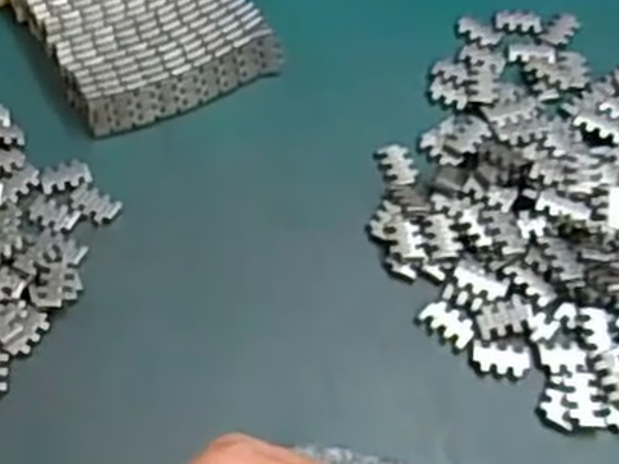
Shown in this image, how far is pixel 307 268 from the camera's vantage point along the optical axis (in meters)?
0.391

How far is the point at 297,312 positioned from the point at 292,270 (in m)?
0.018

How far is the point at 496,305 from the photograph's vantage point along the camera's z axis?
383 mm

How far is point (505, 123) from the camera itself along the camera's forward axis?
16.90 inches

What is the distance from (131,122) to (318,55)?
9.2cm

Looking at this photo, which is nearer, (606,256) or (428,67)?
(606,256)

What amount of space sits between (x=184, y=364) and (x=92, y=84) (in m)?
0.125

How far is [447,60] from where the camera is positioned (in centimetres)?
45.0

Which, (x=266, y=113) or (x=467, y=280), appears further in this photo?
(x=266, y=113)

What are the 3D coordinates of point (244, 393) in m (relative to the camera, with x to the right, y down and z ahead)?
(-0.024, 0.058, 0.363)

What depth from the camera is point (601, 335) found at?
0.377m

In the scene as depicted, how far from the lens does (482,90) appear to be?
439 millimetres

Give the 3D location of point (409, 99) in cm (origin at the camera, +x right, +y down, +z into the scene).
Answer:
(4.1, -5.6, 43.9)

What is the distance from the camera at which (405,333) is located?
1.247ft

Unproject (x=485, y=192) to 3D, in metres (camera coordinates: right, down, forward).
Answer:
(0.067, -0.015, 0.404)

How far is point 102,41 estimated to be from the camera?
0.420m

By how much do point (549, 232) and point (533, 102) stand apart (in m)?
0.073

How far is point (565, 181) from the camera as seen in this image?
0.401 meters

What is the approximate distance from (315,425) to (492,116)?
15.4 centimetres

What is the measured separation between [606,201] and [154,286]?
0.173 metres
